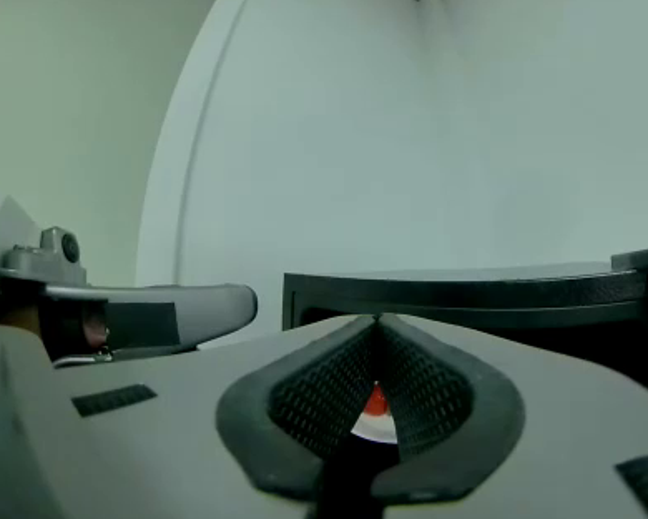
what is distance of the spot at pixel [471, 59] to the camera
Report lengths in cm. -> 74.2
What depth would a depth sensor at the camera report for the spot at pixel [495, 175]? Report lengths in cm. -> 75.1
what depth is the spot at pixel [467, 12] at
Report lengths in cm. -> 69.1
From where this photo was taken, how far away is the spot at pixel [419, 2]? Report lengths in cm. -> 91.2
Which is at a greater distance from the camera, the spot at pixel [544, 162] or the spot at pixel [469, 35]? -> spot at pixel [469, 35]
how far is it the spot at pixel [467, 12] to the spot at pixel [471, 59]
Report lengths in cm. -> 30.6
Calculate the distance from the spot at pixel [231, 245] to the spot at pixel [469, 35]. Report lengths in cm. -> 131.6
